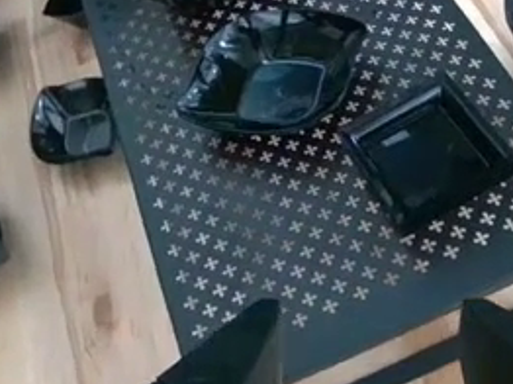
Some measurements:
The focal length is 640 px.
**Question:** Exceeds 2 in in width: the small glossy dish at (275, 69)?
**Answer:** Yes.

**Question:** Camera-to-small glossy dish at (275, 69) range?
**Answer:** Around 13.7 in.

